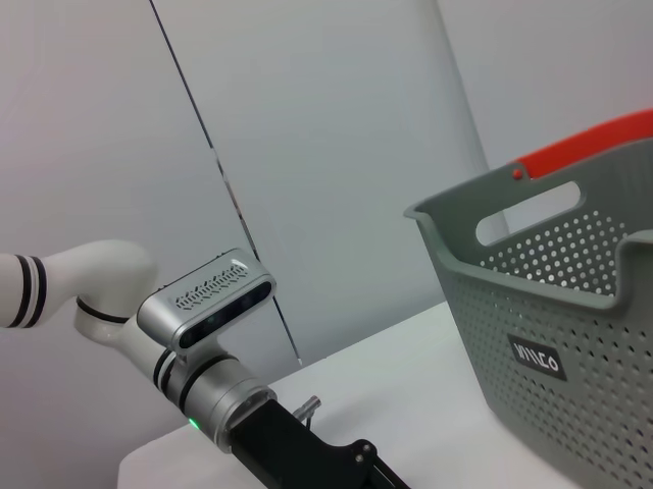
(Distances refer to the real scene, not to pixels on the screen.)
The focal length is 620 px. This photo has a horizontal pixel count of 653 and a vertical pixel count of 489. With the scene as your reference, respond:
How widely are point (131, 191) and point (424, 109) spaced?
1.334 feet

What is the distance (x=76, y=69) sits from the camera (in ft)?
2.49

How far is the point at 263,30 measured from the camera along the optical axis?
800mm

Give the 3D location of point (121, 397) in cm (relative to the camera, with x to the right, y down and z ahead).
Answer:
(-26.9, 19.3, 79.6)

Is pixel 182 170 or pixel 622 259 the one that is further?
pixel 182 170

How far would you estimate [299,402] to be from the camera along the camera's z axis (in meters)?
0.71

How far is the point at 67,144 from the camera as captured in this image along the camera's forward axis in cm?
76.6

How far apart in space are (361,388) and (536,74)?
1.355 feet

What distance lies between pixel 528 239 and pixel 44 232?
22.23 inches

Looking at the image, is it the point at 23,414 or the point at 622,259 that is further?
the point at 23,414

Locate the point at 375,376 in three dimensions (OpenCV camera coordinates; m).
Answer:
(0.049, 0.148, 0.705)

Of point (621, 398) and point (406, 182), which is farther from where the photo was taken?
point (406, 182)

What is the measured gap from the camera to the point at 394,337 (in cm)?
79.9

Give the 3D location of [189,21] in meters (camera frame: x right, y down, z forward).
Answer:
(-0.180, -0.284, 0.783)

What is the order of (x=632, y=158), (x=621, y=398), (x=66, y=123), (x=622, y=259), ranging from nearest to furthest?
(x=622, y=259)
(x=621, y=398)
(x=632, y=158)
(x=66, y=123)

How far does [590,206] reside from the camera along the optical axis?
58.3cm

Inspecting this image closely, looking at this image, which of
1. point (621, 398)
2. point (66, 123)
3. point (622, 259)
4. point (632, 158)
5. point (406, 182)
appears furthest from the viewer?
point (406, 182)

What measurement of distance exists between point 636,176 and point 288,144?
43.1cm

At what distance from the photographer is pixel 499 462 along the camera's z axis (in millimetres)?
475

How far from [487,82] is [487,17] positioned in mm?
81

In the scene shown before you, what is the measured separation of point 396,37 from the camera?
82.9 centimetres

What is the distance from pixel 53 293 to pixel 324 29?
495 mm

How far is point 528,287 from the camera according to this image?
1.148 ft
